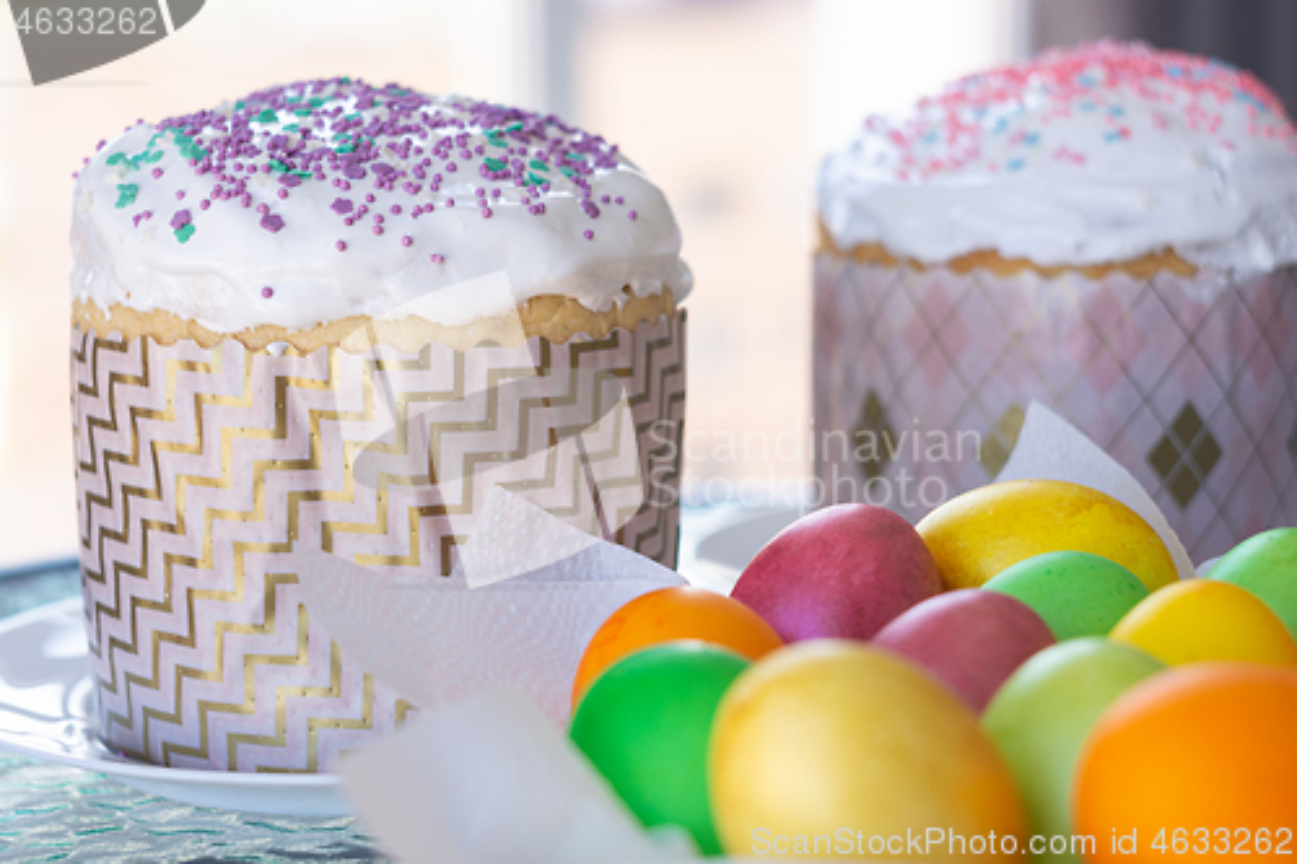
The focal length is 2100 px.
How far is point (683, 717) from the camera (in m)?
0.317
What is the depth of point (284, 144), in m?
0.442
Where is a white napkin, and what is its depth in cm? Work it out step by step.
Pixel: (481, 608)
Opposite edges: (325, 629), (683, 582)
Size in the image = sqrt((683 - 325)**2 + (629 - 582)**2) = 361 px
Real size ~ 6.7 cm
Distance from the camera = focal length * real size / size in the image = 2100 * 6.7 / 361 = 39.0 cm
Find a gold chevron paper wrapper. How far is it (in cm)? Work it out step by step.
Pixel: (333, 494)
Opposite edges: (89, 608), (680, 369)
Size in the image = sqrt((680 - 89)**2 + (608 - 369)**2) = 637 px
Real size ~ 13.0 cm
Distance from the camera = focal length * real size / size in the image = 2100 * 13.0 / 637 = 42.9 cm
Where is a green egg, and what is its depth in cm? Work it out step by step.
Pixel: (1059, 725)
Opposite edges: (1036, 860), (1090, 639)
Size in the image = sqrt((1090 - 1036)**2 + (860 - 639)**2) = 228 px
Real size ~ 3.4 cm
Distance from the camera = focal length * real size / size in the image = 2100 * 3.4 / 228 = 31.3 cm
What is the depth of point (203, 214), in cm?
42.5
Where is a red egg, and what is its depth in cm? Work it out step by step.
Pixel: (839, 574)
Opposite edges: (732, 595), (929, 553)
Size in the image = sqrt((929 - 732)**2 + (595 - 553)**2) = 201 px
Real size ~ 3.6 cm
Distance from the camera = focal length * real size / size in the image = 2100 * 3.6 / 201 = 37.6 cm
